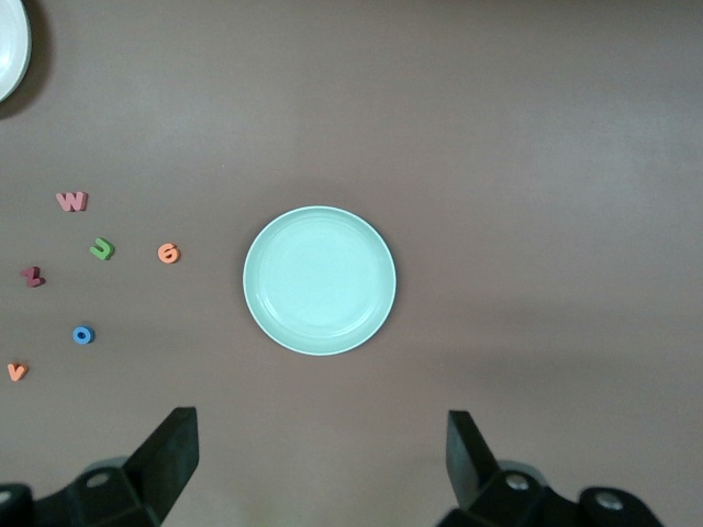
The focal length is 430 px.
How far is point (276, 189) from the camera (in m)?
0.560
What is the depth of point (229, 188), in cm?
56.1
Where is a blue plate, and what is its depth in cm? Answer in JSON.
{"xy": [319, 266], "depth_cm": 57.0}
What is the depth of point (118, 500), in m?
0.099
